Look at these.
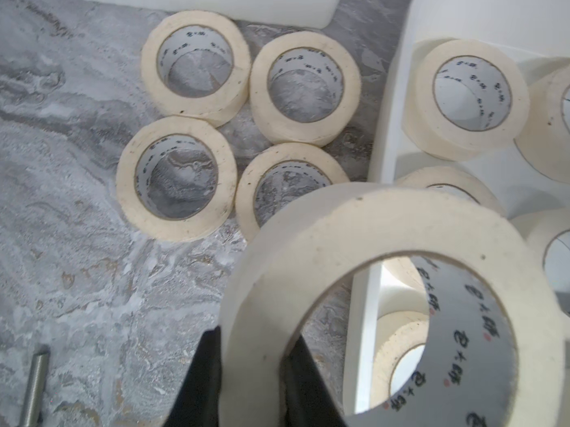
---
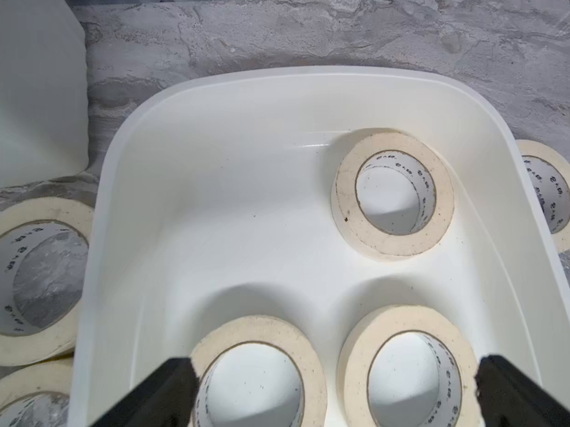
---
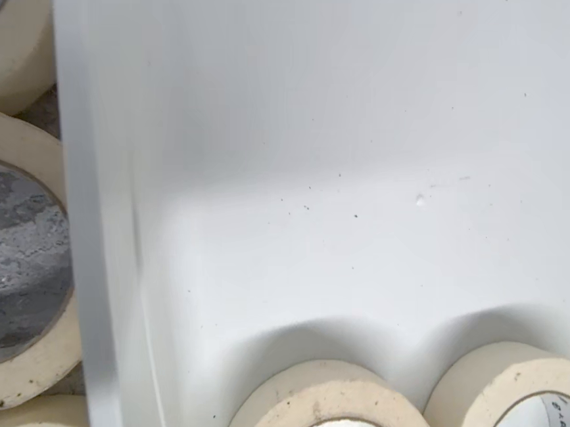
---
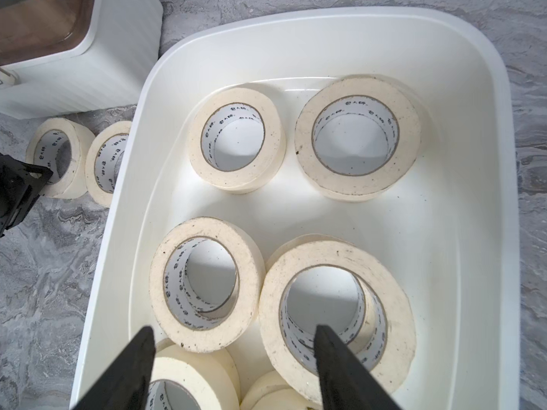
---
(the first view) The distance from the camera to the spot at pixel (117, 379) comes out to 254 millimeters.
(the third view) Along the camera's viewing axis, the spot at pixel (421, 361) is 251 millimeters out.
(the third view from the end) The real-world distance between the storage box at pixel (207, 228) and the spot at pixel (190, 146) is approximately 73 millimeters.
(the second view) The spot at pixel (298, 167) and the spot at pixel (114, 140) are 159 millimeters apart.
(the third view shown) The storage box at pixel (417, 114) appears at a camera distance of 260 millimeters.
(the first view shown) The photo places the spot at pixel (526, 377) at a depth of 102 millimeters.
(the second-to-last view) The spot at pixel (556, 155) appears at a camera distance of 274 millimeters.
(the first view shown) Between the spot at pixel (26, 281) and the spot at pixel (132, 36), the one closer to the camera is the spot at pixel (26, 281).
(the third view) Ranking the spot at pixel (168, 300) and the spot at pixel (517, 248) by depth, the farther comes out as the spot at pixel (517, 248).
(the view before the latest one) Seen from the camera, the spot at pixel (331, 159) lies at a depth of 249 millimeters.
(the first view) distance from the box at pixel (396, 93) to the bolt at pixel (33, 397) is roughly 399 millimeters
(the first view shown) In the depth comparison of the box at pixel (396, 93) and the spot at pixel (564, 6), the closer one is the box at pixel (396, 93).
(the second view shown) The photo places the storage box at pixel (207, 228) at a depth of 312 millimeters.
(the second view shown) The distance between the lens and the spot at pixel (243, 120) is 295 millimeters.
